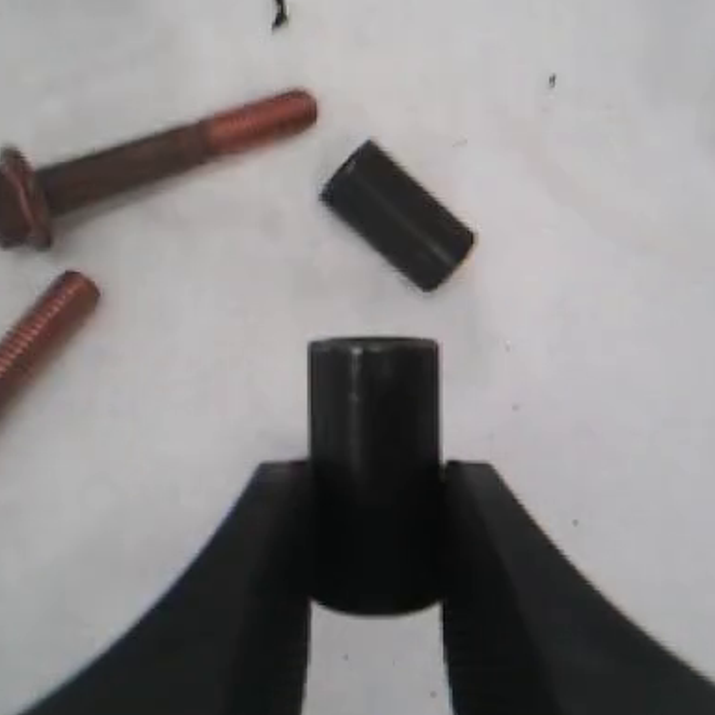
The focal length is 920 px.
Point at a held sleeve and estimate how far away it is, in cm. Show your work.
Position in the image: (373, 440)
Opposite edges: (372, 338), (379, 616)
Span in pixels = sqrt((379 - 372)**2 + (616 - 338)**2) = 278 px
Actual span ~ 3.2 cm
Depth = focal length * actual span / span in pixels = 920 * 3.2 / 278 = 10.6 cm
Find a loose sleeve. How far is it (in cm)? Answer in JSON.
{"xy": [399, 215], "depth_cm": 21.3}
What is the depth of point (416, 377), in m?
0.109
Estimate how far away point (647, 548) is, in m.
0.234
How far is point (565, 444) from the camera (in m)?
0.232
